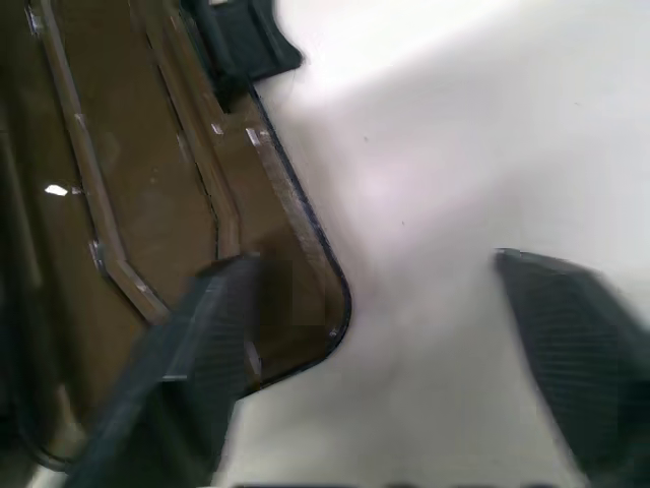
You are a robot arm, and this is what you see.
What's the distance to the spot at pixel column 142, row 202 from the camera position in cm? No need to be exact. Spell it out. twelve centimetres
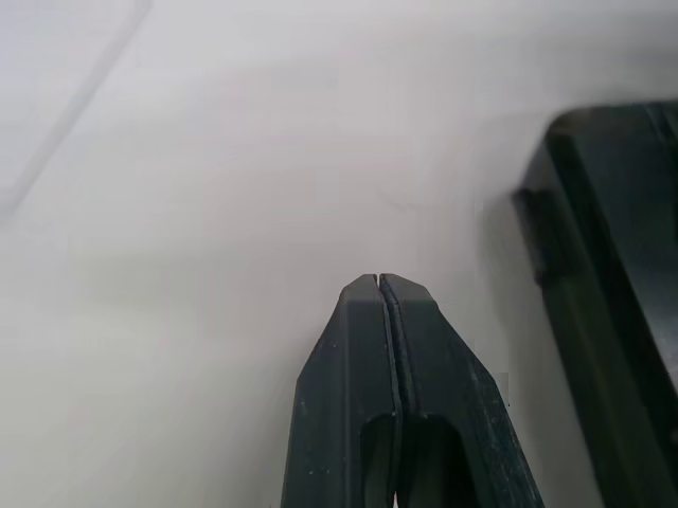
What's the distance to the spot at pixel column 638, row 252 from the camera position in cm? No need to be exact. Spell it out. nine centimetres
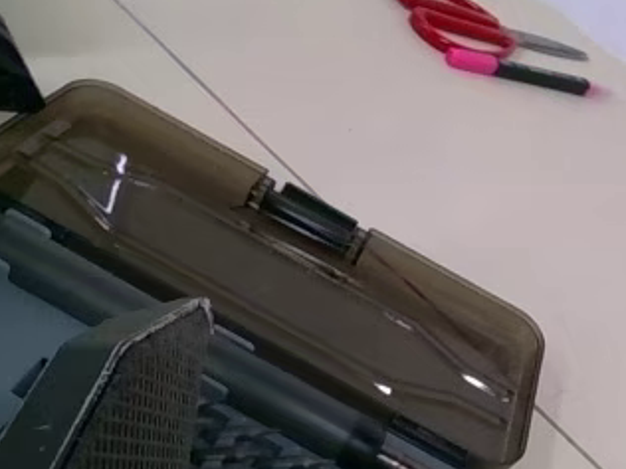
What's the distance to the spot at pixel column 179, row 169 from the camera position in cm? No need to be exact. Spell it out. twenty-nine centimetres
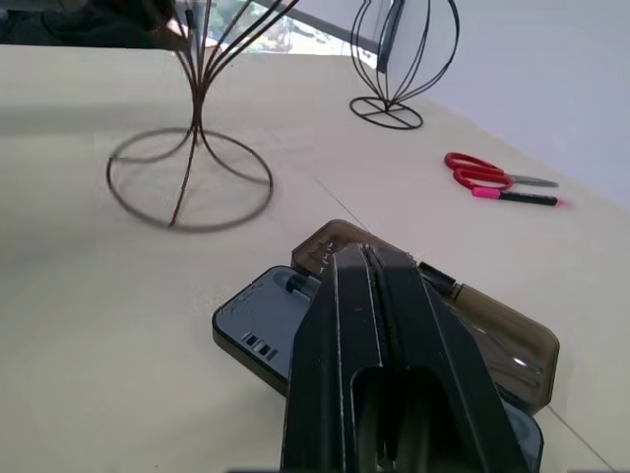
What's the distance to the spot at pixel column 363, row 255 from the camera position in cm? No need to be exact. Spell it out. eight centimetres
